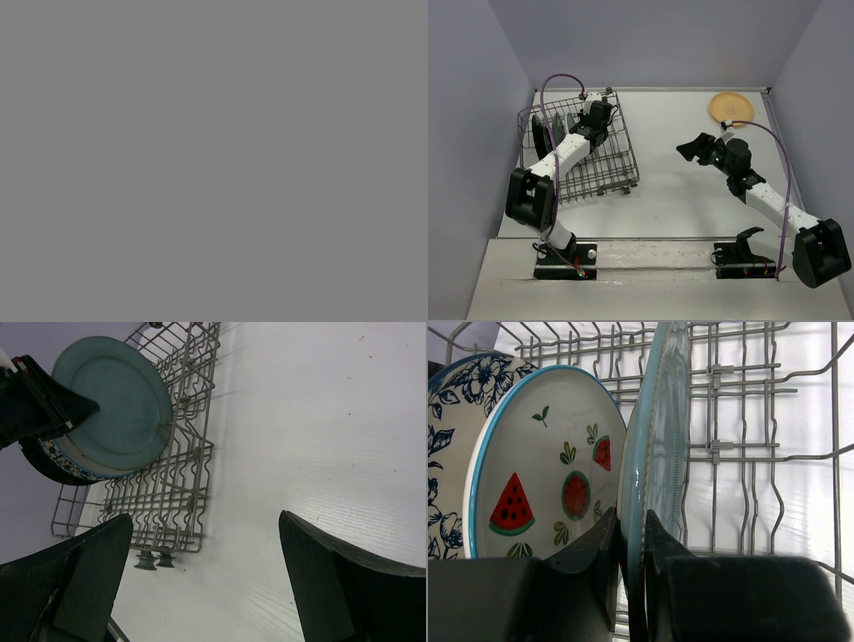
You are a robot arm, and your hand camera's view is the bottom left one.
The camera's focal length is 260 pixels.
**Question:** Left or right: where is the teal plate near column 113, row 402 relative to the jaws?
A. right
B. left
**Answer:** B

**Question:** Left or right: where is the rack near column 180, row 475 relative to the jaws?
A. left
B. right
**Answer:** A

**Question:** How far ahead along the tool axis is the rack near column 180, row 475 from the TCP?
A. 228 millimeters
B. 340 millimeters
**Answer:** A

**Question:** how far till the fingertips are even with the teal plate near column 113, row 402
A. 307 millimeters
B. 579 millimeters
C. 1089 millimeters
D. 163 millimeters
**Answer:** A

